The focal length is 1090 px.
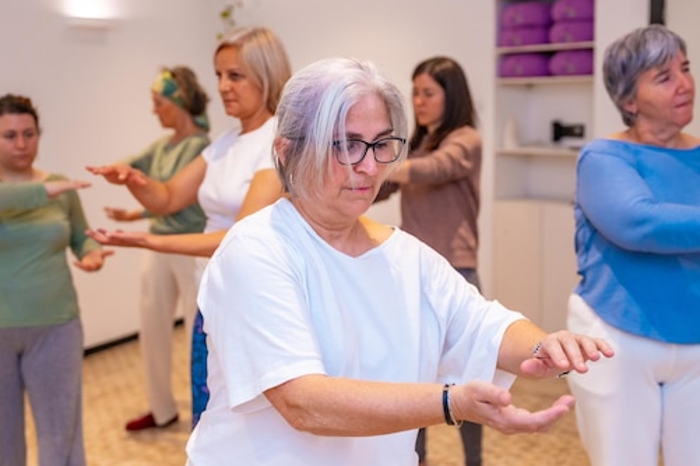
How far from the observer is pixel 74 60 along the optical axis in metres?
6.00

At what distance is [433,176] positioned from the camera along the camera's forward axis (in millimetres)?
3710

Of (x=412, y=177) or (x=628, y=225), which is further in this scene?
(x=412, y=177)

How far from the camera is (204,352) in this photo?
309 centimetres

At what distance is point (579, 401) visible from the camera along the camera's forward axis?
2.72m

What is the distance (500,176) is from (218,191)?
335 centimetres

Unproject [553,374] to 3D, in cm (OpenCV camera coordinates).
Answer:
(30, 21, 161)

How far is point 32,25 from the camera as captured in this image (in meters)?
5.69

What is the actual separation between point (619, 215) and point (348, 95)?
3.50 feet

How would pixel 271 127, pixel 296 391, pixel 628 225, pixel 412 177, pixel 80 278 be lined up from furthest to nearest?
pixel 80 278 → pixel 412 177 → pixel 271 127 → pixel 628 225 → pixel 296 391

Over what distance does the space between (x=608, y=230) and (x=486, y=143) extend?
3.65 meters

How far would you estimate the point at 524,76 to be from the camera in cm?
592

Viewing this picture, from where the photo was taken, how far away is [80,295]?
19.9 ft

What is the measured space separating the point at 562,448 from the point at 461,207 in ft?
3.97

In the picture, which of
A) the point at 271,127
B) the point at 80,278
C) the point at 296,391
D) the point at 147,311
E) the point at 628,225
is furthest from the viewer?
the point at 80,278

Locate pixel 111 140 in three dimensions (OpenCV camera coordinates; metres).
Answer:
(-1.39, -0.54, 6.31)

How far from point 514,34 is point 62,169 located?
2.57 meters

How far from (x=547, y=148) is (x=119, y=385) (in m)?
2.61

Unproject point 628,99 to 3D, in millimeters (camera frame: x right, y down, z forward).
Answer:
(675, -324, 2653)

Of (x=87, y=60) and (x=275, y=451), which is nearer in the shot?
(x=275, y=451)

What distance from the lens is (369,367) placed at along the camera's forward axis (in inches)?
67.2

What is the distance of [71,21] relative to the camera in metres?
5.93

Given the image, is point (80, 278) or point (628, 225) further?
point (80, 278)
